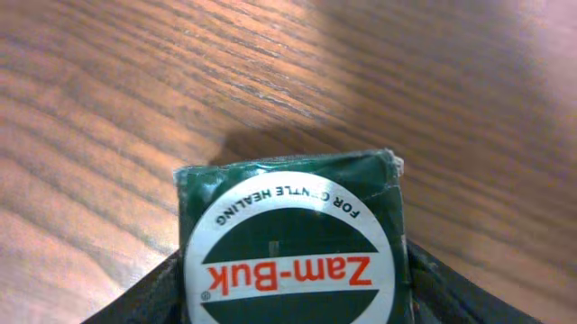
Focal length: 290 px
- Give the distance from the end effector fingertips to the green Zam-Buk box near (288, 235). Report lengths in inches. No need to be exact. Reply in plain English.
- The distance separating the green Zam-Buk box near (288, 235) from the fingertips is 1 in.
